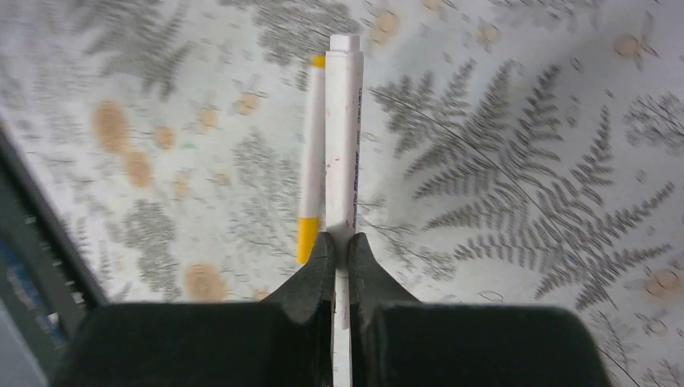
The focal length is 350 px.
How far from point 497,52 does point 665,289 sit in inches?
5.33

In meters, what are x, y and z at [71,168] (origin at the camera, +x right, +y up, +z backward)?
(-0.236, 0.025, -0.298)

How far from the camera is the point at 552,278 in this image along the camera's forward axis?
176mm

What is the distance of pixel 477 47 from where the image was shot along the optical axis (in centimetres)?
17.0

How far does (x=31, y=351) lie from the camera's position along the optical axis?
0.37m

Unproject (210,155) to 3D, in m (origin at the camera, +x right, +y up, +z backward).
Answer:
(-0.093, 0.029, -0.241)

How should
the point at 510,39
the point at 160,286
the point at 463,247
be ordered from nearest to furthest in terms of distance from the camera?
the point at 510,39 → the point at 463,247 → the point at 160,286

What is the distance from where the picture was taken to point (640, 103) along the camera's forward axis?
15.1cm

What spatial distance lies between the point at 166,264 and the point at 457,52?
25.6cm

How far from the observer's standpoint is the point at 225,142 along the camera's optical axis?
23.4 centimetres

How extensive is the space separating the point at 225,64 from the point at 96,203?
0.579ft

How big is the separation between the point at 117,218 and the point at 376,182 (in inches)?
8.90

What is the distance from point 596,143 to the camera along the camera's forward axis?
0.523 feet

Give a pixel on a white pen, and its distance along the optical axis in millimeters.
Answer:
[342,137], 123 millimeters

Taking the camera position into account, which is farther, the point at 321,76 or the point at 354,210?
the point at 321,76

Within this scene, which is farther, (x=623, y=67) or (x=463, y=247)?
(x=463, y=247)

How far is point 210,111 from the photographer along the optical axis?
0.23 m

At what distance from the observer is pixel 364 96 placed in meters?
0.20
